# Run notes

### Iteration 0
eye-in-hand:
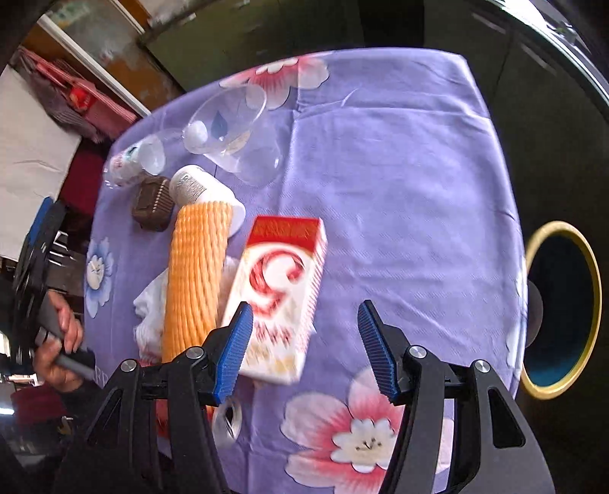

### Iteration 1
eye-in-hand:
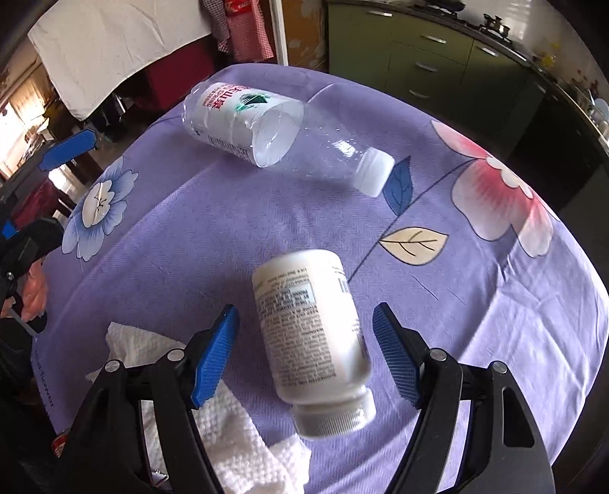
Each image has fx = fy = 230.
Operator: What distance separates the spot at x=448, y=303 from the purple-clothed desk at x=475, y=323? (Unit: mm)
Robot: 25 mm.
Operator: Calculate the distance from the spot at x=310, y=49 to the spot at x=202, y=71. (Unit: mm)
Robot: 630 mm.
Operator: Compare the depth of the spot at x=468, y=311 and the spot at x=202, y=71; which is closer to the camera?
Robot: The spot at x=468, y=311.
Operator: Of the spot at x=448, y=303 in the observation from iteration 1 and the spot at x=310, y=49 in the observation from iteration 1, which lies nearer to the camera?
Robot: The spot at x=448, y=303 in the observation from iteration 1.
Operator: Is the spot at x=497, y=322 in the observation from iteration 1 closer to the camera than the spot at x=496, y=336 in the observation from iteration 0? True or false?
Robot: True.
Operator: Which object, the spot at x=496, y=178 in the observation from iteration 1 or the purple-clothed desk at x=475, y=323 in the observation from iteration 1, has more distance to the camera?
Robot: The spot at x=496, y=178 in the observation from iteration 1.
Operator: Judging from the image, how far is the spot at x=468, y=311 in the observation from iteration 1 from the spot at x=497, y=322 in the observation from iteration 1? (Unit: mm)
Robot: 28 mm.
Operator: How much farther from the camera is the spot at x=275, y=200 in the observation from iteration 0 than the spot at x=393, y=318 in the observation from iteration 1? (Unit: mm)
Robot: 125 mm.
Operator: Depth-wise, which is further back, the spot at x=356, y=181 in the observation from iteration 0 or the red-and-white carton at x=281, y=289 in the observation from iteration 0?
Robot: The spot at x=356, y=181 in the observation from iteration 0.
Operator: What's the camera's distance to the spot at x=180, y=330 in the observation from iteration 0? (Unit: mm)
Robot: 127 mm.
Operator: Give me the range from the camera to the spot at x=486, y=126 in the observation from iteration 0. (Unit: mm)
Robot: 170 mm.
